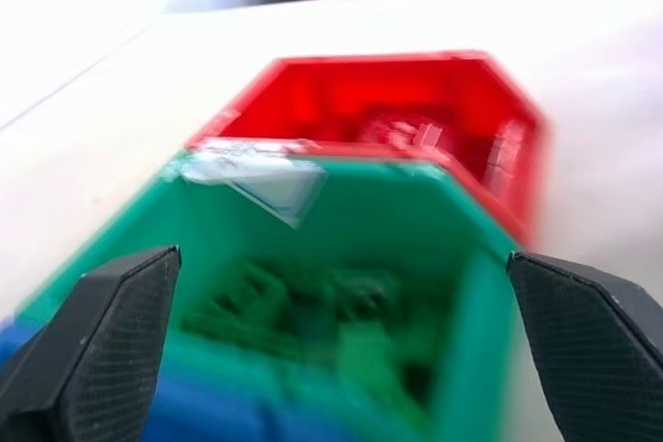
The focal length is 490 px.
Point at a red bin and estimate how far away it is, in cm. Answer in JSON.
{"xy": [447, 109], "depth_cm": 30.4}
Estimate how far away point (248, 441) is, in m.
0.130
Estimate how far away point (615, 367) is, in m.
0.069
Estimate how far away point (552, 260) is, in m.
0.094
